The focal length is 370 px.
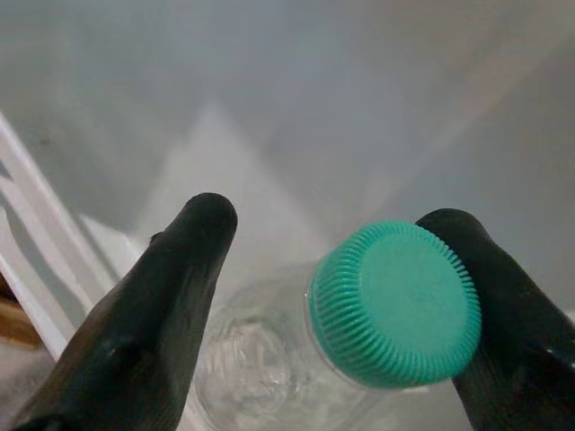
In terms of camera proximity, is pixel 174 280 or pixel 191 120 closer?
pixel 174 280

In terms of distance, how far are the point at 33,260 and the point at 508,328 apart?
0.272 metres

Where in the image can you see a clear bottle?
(260, 360)

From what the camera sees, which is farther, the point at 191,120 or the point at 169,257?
the point at 191,120

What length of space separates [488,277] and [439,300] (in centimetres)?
1.2

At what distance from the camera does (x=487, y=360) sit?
6.7 centimetres

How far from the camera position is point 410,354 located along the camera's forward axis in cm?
6.5

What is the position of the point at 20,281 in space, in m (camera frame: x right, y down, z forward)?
(-0.176, 0.046, 0.240)

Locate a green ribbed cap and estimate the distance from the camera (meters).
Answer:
[394, 302], 0.068 meters

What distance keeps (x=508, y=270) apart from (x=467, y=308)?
1.2 cm

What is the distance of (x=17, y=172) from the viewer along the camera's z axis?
22.3 cm

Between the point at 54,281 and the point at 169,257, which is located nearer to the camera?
the point at 169,257

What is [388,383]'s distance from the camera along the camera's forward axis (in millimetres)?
67

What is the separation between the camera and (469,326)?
0.221ft

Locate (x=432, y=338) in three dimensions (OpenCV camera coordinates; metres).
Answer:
(0.027, 0.023, 0.066)

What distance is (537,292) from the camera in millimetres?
67

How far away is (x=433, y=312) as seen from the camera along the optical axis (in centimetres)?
6.8

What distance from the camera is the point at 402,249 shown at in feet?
0.235
